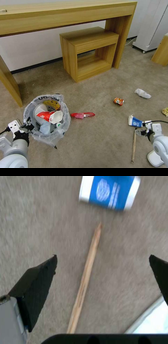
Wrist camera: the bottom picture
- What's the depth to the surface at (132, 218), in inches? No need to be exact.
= 8
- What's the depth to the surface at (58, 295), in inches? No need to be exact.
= 9
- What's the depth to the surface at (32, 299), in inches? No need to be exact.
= 3
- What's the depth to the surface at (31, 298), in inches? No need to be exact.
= 3
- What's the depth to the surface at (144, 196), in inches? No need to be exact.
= 8
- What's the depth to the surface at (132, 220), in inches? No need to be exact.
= 8
